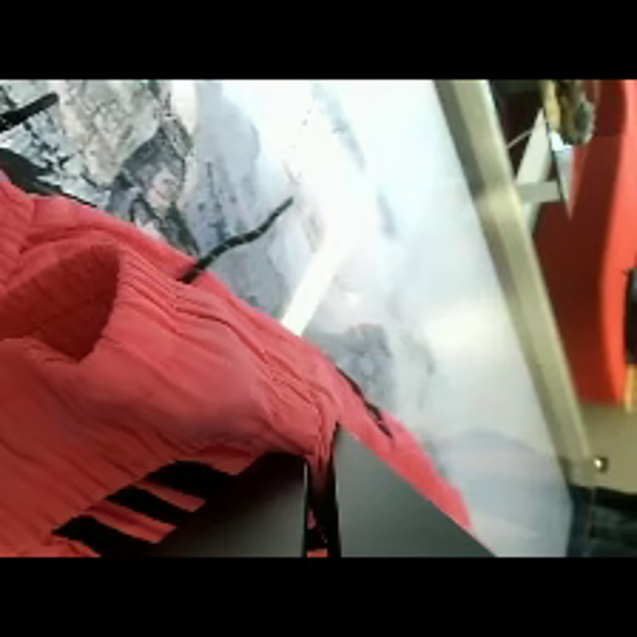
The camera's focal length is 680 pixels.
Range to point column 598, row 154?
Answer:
3.580 m.
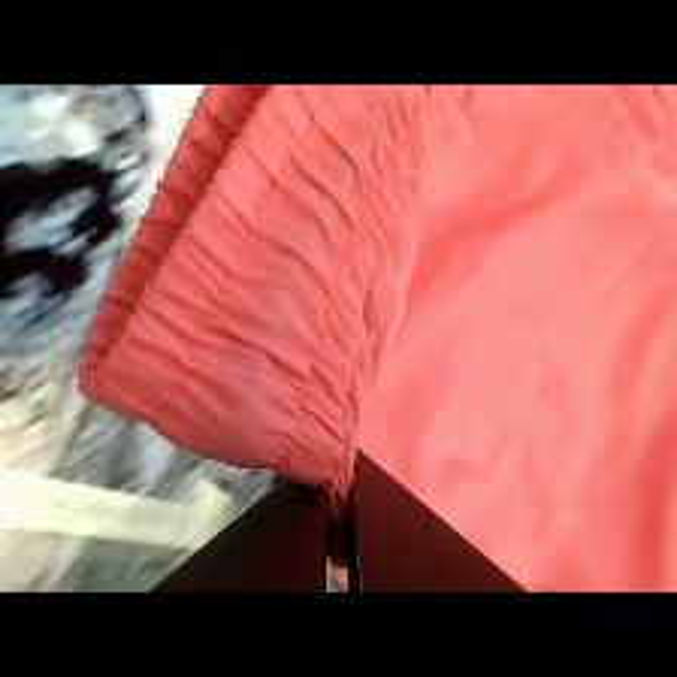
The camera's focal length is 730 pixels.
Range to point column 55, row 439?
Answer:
0.161 m.
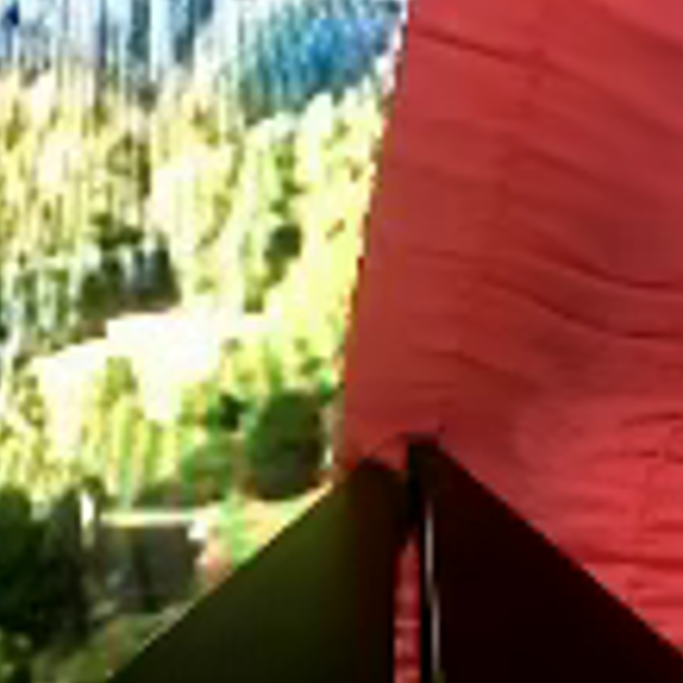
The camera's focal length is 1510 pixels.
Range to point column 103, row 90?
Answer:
0.164 m.
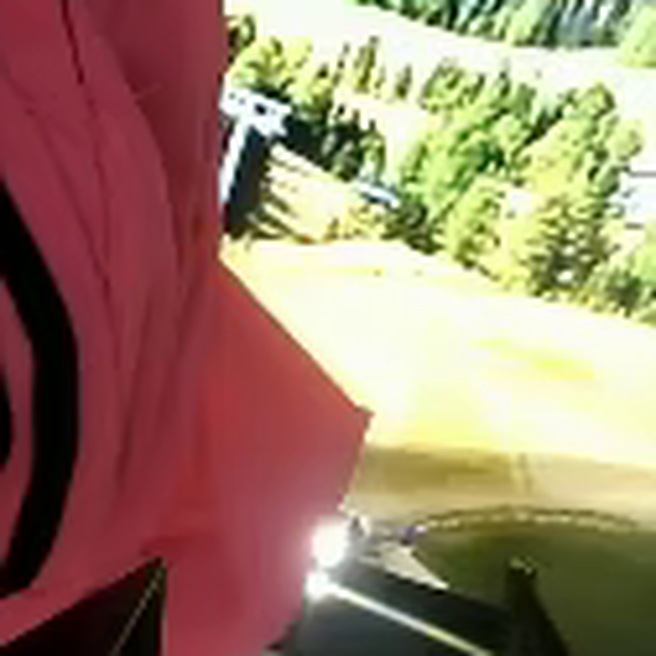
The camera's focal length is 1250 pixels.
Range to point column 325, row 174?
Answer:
0.327 m.
